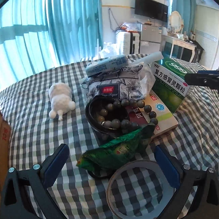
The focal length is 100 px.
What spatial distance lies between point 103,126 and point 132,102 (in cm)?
5.4

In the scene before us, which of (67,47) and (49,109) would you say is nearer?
(49,109)

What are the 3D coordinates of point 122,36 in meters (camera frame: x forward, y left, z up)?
(1.235, -0.178, 1.071)

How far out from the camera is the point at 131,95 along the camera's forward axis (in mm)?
155

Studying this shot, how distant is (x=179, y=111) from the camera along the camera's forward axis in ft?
0.60

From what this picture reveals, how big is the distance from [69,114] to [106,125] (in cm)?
9.1

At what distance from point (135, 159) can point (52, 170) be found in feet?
0.35

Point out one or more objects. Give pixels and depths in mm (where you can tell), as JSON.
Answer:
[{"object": "blue-white packet", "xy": [107, 65], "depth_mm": 151}, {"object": "green foil packet", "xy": [115, 152], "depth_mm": 92}, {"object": "bead bracelet", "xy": [114, 116]}, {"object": "white plush toy", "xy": [61, 99], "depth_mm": 174}, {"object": "checked cloth", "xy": [31, 128], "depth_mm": 161}, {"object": "white tube", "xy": [149, 58], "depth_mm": 161}]

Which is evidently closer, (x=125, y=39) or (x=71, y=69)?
(x=71, y=69)

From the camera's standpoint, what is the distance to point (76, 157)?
0.428ft

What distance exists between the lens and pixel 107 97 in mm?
155

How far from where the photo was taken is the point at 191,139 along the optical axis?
5.68 inches

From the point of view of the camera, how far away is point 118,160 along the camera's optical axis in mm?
95

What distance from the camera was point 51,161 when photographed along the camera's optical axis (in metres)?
0.07

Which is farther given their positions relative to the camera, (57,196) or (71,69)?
(71,69)

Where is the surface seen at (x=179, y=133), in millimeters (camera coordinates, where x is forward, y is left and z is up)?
(154, -126, -41)

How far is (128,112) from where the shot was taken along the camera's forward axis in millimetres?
148

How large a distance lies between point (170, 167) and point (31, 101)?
0.972 feet
